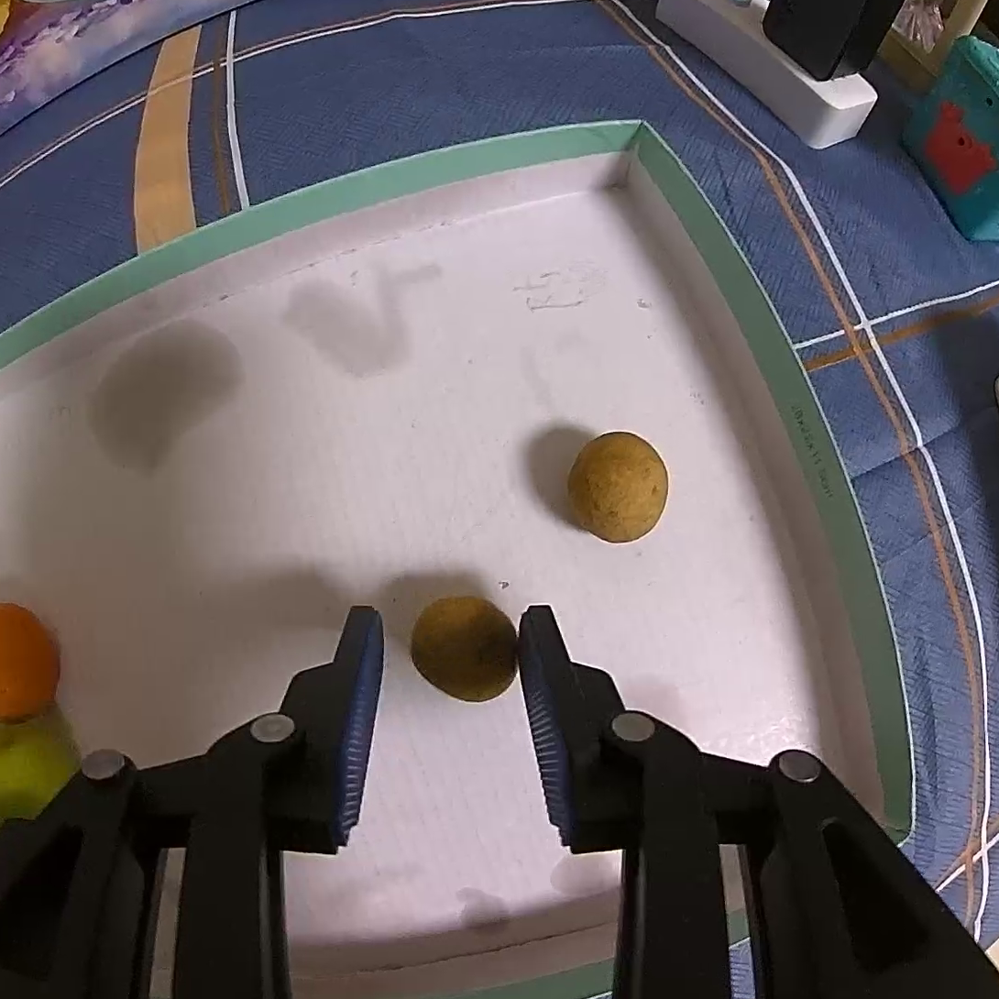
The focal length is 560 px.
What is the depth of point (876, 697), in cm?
11.0
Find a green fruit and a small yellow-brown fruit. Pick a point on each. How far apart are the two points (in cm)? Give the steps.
Green fruit: pixel (23, 764), depth ~ 11.1 cm
Small yellow-brown fruit: pixel (619, 475), depth ~ 12.6 cm
Offset across the image ~ 18.1 cm
Depth offset = 12.6 - 11.1 = 1.5 cm
Distance = sqrt(offset across the image**2 + depth offset**2) = sqrt(18.1**2 + 1.5**2) = 18.2 cm
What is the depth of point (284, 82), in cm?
19.5
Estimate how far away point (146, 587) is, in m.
0.151
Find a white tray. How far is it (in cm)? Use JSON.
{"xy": [226, 446], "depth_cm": 15.9}
